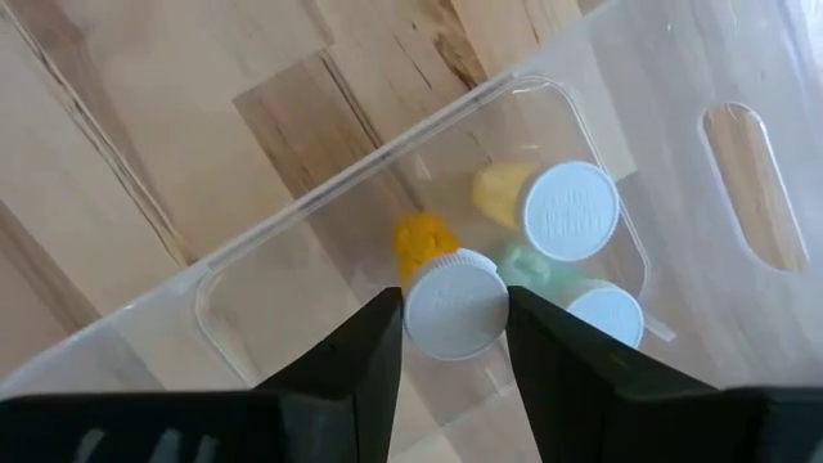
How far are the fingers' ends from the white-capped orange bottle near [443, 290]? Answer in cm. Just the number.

1.1

